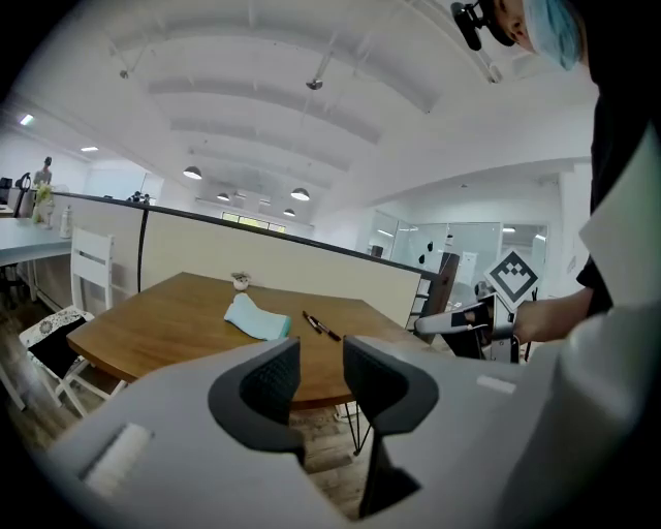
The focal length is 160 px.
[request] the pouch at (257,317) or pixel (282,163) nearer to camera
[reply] The pouch at (257,317).
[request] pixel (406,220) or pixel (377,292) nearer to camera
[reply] Pixel (377,292).
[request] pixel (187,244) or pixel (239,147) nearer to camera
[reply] Pixel (187,244).
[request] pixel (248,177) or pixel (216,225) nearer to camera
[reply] Pixel (216,225).
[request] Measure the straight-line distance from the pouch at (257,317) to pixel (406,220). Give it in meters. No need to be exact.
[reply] 5.0m.
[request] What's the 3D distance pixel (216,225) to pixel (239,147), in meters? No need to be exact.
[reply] 4.6m.
